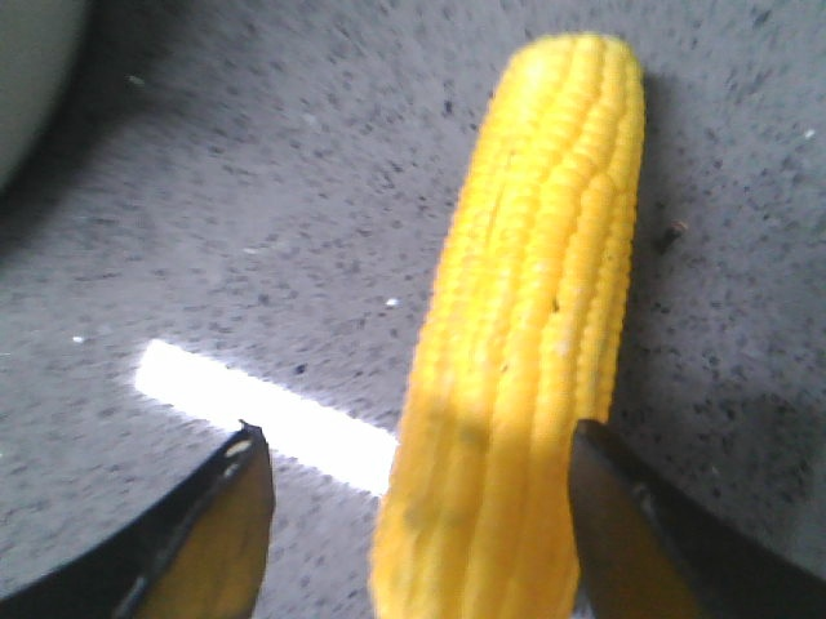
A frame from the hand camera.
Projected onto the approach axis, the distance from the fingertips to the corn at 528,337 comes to 1.6 inches.
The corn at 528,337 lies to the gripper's right.
